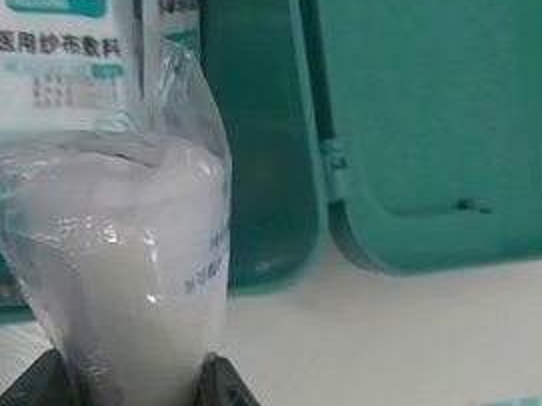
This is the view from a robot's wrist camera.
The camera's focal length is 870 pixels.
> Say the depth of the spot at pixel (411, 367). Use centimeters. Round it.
Estimated at 42cm.
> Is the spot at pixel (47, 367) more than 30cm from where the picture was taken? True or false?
False.
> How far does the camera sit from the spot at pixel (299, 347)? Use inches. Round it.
16in.
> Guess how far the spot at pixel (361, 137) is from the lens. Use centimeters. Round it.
It's 32cm away.
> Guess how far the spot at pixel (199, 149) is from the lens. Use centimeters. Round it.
It's 13cm away.
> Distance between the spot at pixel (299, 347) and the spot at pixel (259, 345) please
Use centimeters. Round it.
Straight line: 2cm.
